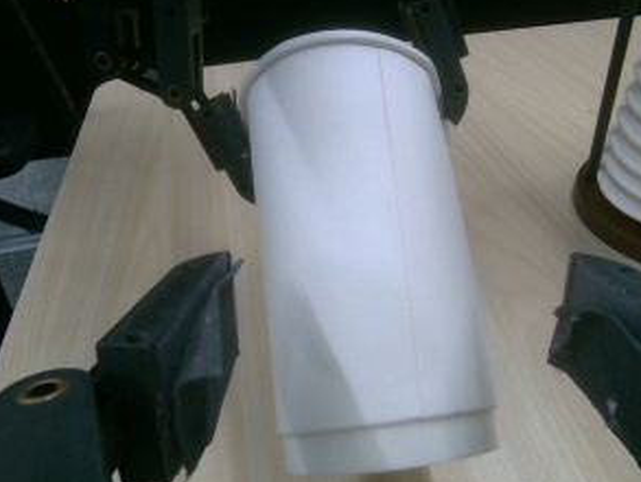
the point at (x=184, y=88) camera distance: 150 mm
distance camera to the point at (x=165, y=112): 393 mm
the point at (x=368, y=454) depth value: 101 mm
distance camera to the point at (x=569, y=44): 442 mm
